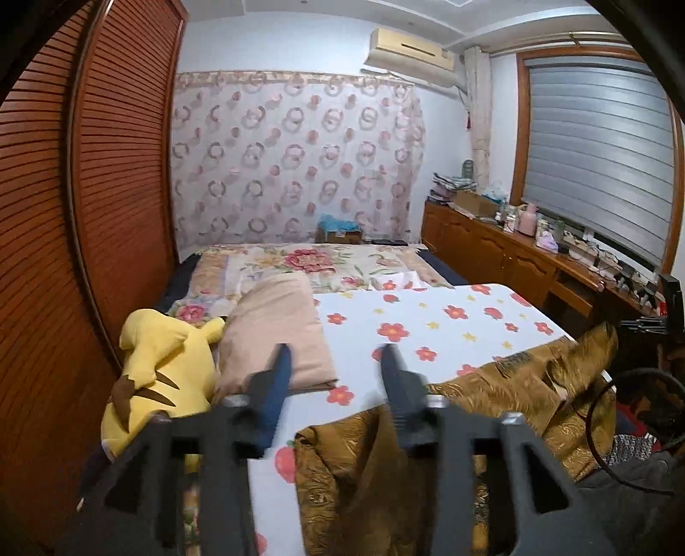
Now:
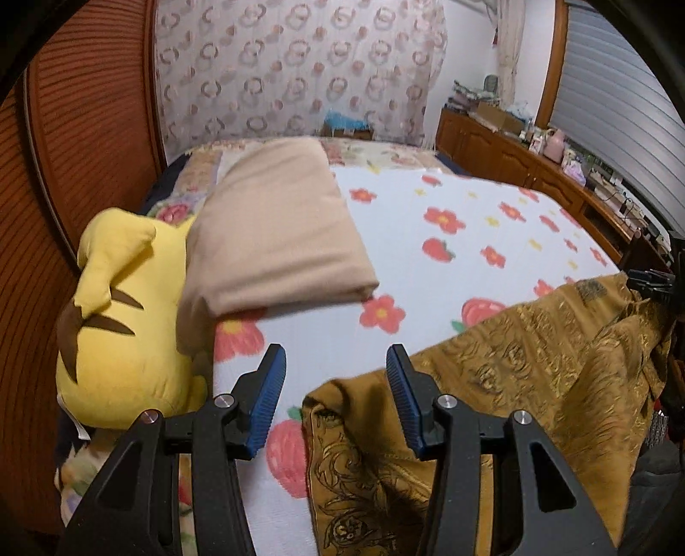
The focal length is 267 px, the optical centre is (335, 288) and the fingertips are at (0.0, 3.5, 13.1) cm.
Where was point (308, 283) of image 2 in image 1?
[296, 380]
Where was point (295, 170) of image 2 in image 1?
[289, 305]
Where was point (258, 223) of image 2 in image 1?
[269, 345]
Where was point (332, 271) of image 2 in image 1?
[310, 373]
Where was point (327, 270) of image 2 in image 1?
[307, 372]
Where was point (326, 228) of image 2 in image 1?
[308, 347]
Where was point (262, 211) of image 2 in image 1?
[271, 337]
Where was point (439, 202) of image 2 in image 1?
[392, 318]
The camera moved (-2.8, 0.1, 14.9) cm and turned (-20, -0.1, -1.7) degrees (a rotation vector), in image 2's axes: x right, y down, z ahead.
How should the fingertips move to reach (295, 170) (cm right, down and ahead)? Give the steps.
Same point in image 1: (289, 305)
Lens distortion: too large to triangulate
Depth ≈ 25.7 cm
Right of the camera ≈ -4.2 cm
Down from the camera ≈ -12.3 cm
From the fingertips = (right, down, depth) − fingertips = (-4.2, -12.3, 25.7) − (0.0, 3.5, 13.1) = (-4.2, -15.8, 12.6) cm
Would the fingertips close on that exact spot? no
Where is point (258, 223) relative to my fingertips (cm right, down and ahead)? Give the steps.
Same point in image 1: (269, 345)
Lens distortion: too large to triangulate
Depth ≈ 20.5 cm
Right of the camera ≈ -6.3 cm
Down from the camera ≈ -5.2 cm
From the fingertips = (right, down, depth) − fingertips = (-6.3, -5.2, 20.5) − (0.0, 3.5, 13.1) = (-6.3, -8.7, 7.4) cm
Would the fingertips close on that exact spot? no
